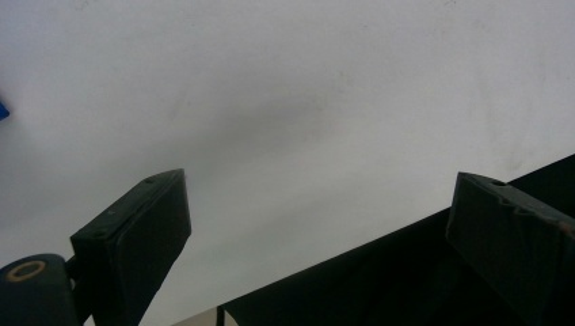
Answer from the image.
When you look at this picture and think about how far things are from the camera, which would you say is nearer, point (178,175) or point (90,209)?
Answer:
point (178,175)
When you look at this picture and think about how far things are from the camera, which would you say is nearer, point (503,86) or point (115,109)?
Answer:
point (115,109)
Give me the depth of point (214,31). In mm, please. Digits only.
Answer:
131
